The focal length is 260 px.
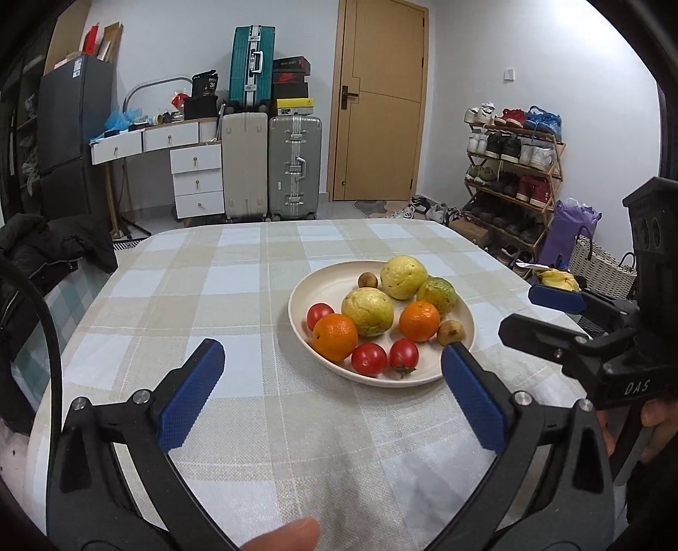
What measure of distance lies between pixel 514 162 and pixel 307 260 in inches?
70.65

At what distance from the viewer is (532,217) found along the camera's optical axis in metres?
1.492

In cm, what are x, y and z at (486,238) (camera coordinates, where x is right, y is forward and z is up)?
(120.6, 177.6, 21.2)

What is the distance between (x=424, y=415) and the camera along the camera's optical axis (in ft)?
0.701

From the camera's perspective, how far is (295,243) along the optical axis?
1.744 feet

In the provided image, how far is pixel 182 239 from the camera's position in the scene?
0.514 meters

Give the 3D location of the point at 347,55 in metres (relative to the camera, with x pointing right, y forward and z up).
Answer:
(0.164, 2.123, 2.267)

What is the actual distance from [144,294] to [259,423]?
0.963ft

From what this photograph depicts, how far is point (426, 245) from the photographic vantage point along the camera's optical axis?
57.8 centimetres

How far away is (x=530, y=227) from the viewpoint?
57.18 inches

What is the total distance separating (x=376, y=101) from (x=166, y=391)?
3.124m

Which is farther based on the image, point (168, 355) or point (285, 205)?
point (285, 205)

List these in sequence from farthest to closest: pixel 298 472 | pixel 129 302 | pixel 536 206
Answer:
1. pixel 536 206
2. pixel 129 302
3. pixel 298 472

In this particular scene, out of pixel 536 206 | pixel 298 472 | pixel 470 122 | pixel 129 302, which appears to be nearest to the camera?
pixel 298 472

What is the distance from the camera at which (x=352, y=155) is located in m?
2.738

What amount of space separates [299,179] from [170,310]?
1.798 meters

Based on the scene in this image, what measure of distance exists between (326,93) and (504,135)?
179.1 cm

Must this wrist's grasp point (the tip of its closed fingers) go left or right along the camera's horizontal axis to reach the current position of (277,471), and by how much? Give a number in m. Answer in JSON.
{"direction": "left", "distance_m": 0.043}

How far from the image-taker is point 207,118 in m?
1.559

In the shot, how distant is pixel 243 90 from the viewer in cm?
163.3

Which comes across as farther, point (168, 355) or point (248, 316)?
point (248, 316)

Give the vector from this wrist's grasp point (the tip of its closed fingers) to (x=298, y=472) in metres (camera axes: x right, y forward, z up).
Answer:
(-0.027, 0.027, -0.129)

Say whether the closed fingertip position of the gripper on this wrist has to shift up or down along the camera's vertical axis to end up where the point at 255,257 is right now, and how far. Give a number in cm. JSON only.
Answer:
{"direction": "up", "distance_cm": 5.1}

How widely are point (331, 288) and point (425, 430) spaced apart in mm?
238

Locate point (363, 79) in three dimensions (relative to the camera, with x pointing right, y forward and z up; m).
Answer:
(0.349, 2.315, 2.056)

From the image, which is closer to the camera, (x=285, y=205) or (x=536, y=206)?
(x=536, y=206)

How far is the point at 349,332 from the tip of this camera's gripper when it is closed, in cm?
13.2
